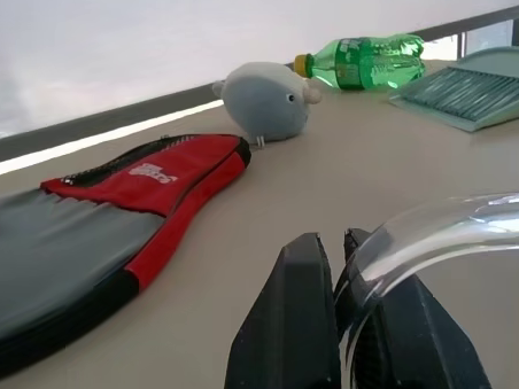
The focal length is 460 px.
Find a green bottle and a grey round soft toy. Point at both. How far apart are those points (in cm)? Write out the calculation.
Green bottle: pixel (363, 62), depth ≈ 54.9 cm
Grey round soft toy: pixel (266, 99), depth ≈ 41.0 cm
Difference across the image ≈ 13.6 cm
Depth difference = 54.9 - 41.0 = 13.9 cm
Straight-line distance = √(difference across the image² + depth difference²) = √(13.6² + 13.9²) = 19.4 cm
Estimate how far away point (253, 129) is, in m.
0.425
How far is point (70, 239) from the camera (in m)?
0.262
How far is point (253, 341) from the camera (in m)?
0.066
